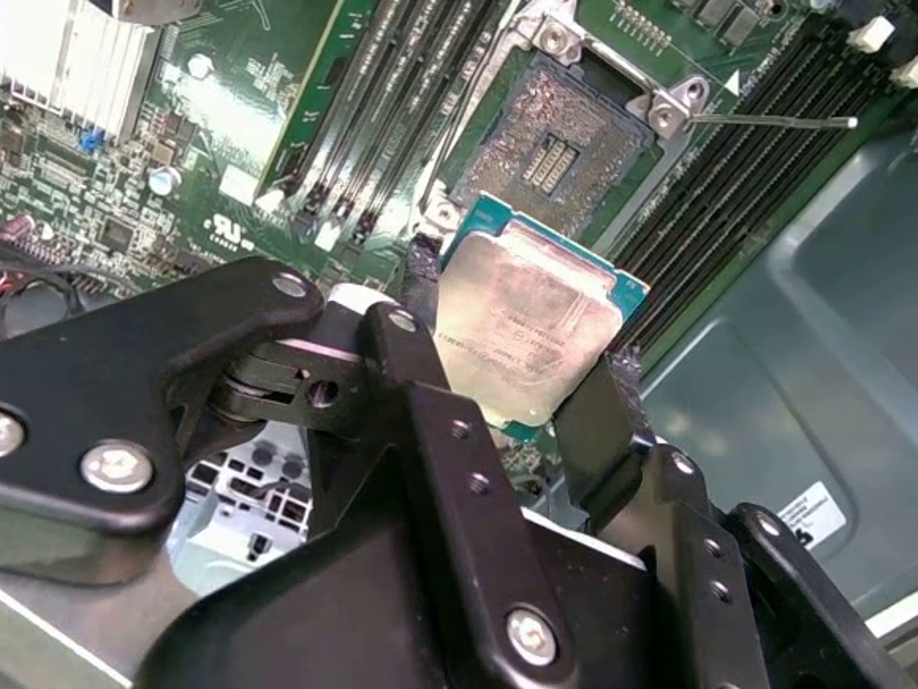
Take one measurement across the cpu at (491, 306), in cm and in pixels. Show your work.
Real size ≈ 4.2 cm
Edge pixels: (439, 274), (590, 367)
Apparent size = √((590 − 439)² + (367 − 274)²) = 177 px
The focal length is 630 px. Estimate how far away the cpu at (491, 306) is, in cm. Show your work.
Distance = focal length × real size ÷ apparent size = 630 × 4.2 ÷ 177 = 14.9 cm
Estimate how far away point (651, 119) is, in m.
0.215
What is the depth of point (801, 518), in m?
0.177
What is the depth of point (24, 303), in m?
0.273
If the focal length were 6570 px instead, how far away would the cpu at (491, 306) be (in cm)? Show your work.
Distance = focal length × real size ÷ apparent size = 6570 × 4.2 ÷ 177 = 155.9 cm
